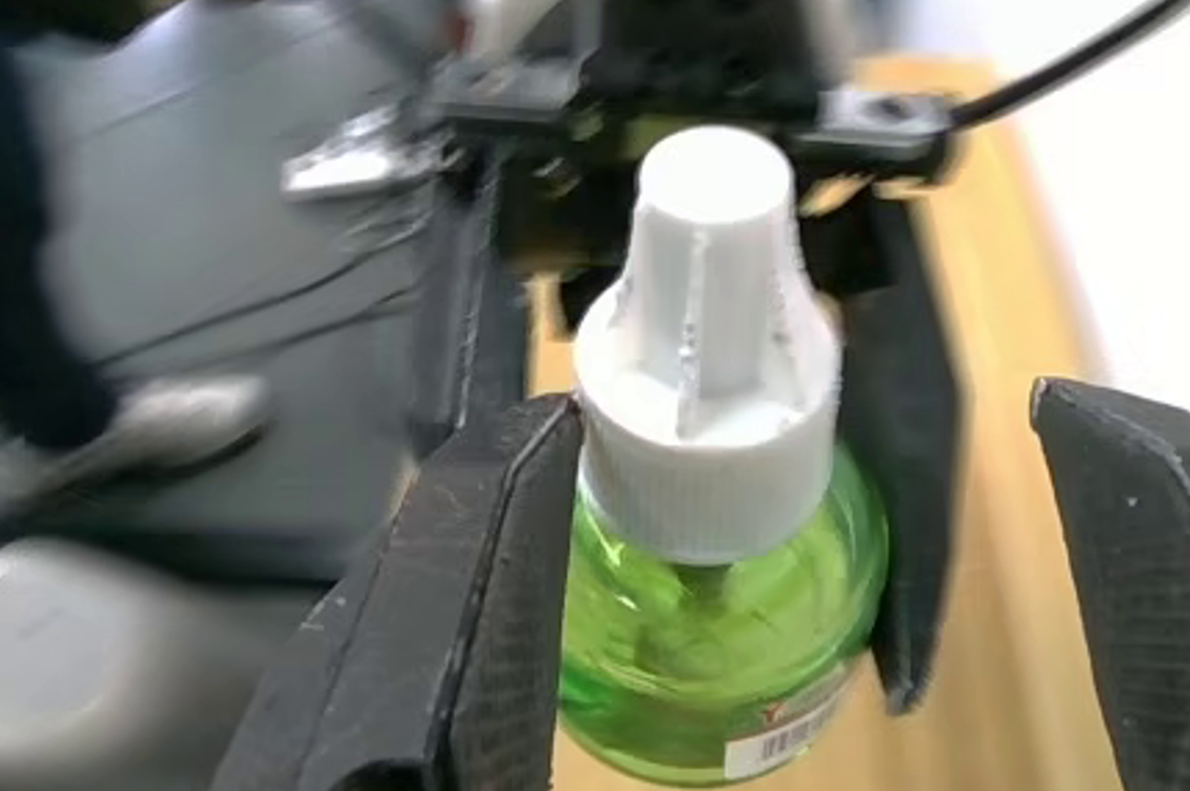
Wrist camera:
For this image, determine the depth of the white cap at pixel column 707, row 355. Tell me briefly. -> Somewhere near 10.2 cm.
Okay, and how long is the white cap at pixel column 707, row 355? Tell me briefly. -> About 4.4 cm.
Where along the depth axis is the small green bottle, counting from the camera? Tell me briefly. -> The depth is 11.0 cm.
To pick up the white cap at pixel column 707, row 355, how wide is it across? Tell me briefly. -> The white cap at pixel column 707, row 355: about 2.6 cm.
